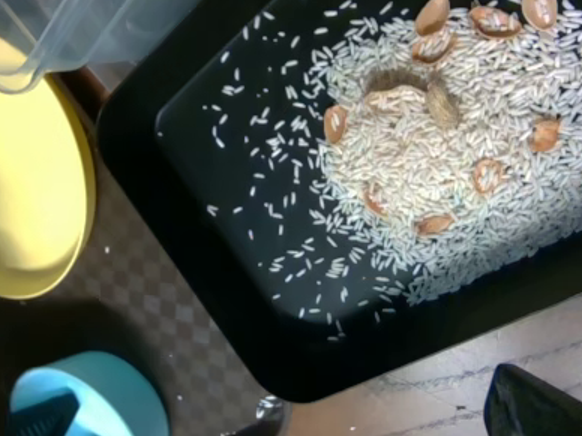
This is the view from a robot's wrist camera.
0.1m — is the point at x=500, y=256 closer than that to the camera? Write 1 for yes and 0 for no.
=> 0
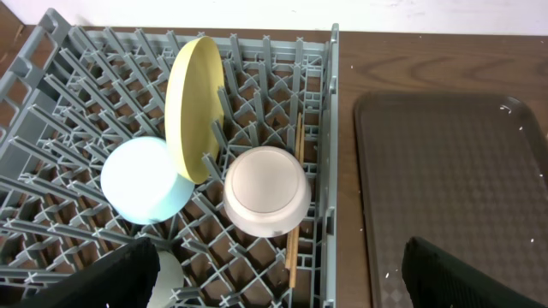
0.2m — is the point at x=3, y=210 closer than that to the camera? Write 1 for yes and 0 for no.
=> 0
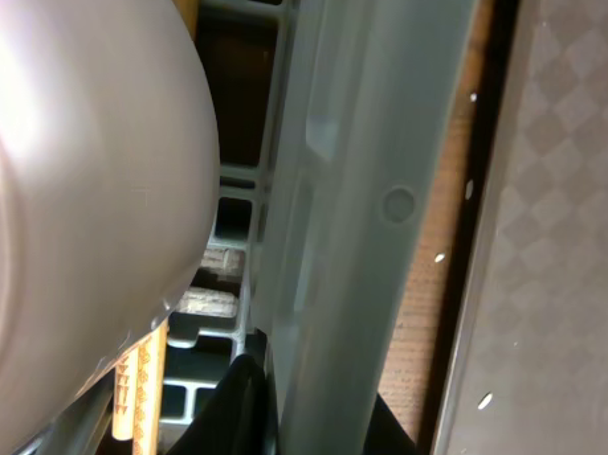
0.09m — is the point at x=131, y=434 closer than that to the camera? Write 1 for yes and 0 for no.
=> 0
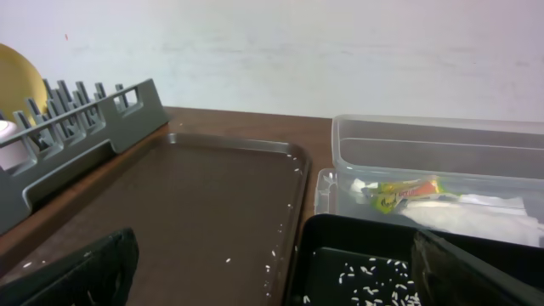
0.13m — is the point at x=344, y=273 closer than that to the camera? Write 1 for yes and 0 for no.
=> 0
